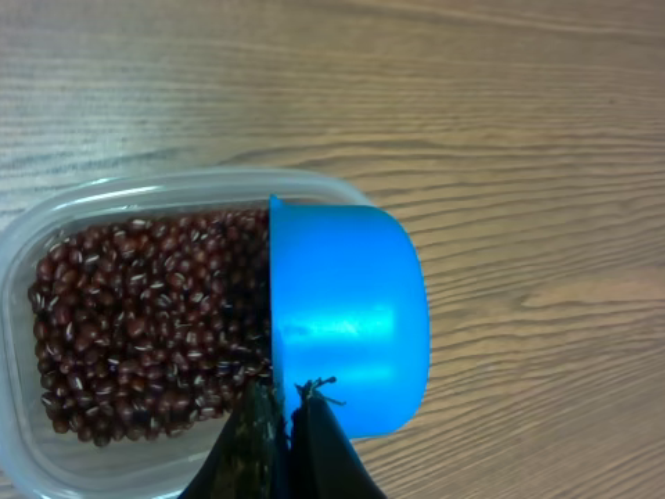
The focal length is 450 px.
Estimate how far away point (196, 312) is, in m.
0.18
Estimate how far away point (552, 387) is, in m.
0.35
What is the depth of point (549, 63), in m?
0.34
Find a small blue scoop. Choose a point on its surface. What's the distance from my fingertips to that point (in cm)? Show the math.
Where the fingertips would meet: pixel (294, 412), depth ~ 9.5 cm
Small blue scoop: pixel (349, 305), depth ~ 11.7 cm
Ahead = object depth - fingertip depth = 11.7 - 9.5 = 2.2 cm
Right of the fingertips ~ 1.4 cm
Down from the fingertips ~ -2.0 cm
Distance = sqrt(ahead**2 + right**2 + down**2) = sqrt(2.2**2 + 1.4**2 + (-2.0)**2) = 3.3 cm
